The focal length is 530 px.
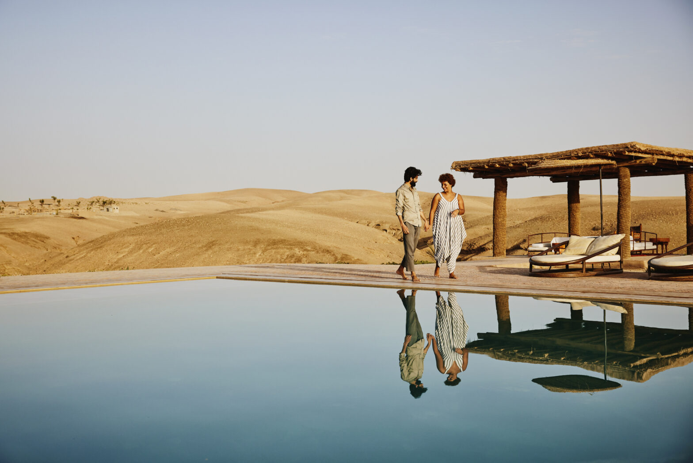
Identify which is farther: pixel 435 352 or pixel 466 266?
pixel 466 266

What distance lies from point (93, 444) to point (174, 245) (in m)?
22.0

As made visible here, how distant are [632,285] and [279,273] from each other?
7.10m

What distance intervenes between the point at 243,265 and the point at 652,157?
11643 mm

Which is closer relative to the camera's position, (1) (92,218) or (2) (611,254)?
(2) (611,254)

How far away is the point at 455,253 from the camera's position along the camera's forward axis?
32.8 ft

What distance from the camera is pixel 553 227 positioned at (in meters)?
36.0

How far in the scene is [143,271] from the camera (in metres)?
13.3

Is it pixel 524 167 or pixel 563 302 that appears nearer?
pixel 563 302

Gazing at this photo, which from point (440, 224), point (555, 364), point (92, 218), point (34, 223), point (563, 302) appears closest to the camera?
point (555, 364)

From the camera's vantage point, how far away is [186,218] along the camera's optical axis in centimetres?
3020

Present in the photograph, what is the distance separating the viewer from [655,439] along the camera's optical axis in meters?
2.69

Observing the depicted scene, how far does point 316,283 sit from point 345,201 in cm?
5690

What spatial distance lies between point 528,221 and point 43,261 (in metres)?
31.7

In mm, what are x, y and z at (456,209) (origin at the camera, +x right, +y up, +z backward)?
(2014, 409, -9742)

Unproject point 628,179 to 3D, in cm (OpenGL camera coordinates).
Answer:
(792, 147, -1494)

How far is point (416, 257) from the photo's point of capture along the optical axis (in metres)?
26.8

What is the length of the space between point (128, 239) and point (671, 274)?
23.7 metres

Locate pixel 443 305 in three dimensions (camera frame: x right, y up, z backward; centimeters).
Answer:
(130, -98, -707)

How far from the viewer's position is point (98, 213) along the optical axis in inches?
2254

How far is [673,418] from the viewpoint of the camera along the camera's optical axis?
294 centimetres

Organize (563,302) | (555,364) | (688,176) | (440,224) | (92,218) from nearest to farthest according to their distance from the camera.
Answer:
(555,364) → (563,302) → (440,224) → (688,176) → (92,218)

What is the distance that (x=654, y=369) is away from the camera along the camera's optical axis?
3.91 metres
